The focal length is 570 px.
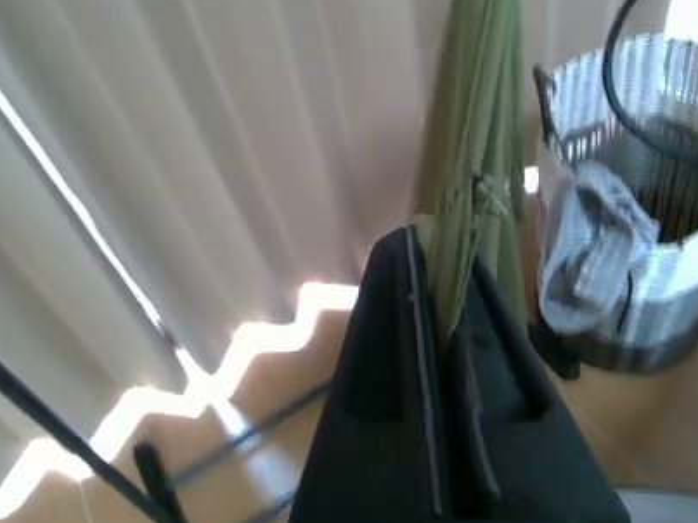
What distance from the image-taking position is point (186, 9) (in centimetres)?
79.7

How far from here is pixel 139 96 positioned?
0.835 metres

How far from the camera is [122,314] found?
3.370ft

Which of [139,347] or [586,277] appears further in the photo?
[139,347]

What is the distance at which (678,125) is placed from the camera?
3.299 feet

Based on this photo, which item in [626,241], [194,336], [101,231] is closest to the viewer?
[626,241]

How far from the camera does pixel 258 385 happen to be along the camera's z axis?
120.7 cm

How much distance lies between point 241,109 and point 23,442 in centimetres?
75.8

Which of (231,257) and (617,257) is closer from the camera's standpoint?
(617,257)

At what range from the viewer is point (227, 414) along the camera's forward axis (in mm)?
1177

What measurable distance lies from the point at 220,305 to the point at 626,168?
0.799m

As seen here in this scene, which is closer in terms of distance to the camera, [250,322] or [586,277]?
[586,277]

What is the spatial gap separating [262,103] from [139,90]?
0.596ft

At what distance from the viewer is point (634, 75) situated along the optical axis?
954mm

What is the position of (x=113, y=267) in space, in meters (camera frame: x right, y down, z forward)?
(-0.395, 0.011, 0.975)

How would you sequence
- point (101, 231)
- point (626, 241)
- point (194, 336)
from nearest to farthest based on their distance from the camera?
point (626, 241) → point (101, 231) → point (194, 336)

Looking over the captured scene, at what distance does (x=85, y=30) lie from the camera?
2.495 feet

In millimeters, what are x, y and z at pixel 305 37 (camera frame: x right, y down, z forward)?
(-66, -344, 886)

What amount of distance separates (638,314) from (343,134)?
0.562 m

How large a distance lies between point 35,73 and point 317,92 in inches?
15.76

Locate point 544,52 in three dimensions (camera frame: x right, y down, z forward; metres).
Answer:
(0.377, -0.403, 1.088)

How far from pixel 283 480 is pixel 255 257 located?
0.418 metres

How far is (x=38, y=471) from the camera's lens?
3.790ft
